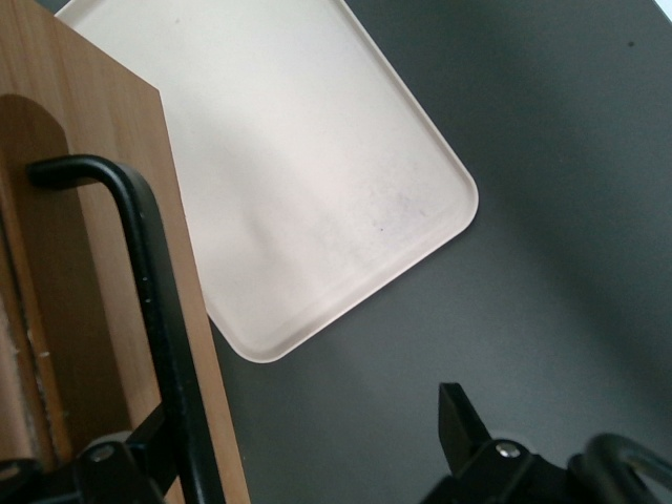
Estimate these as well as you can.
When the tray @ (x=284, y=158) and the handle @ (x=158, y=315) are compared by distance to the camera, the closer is the handle.
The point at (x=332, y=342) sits 0.386 m from the camera.
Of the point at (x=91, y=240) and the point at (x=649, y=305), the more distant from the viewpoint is the point at (x=649, y=305).
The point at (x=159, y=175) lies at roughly 0.203 m from the camera.
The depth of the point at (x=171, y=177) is 0.217 m.
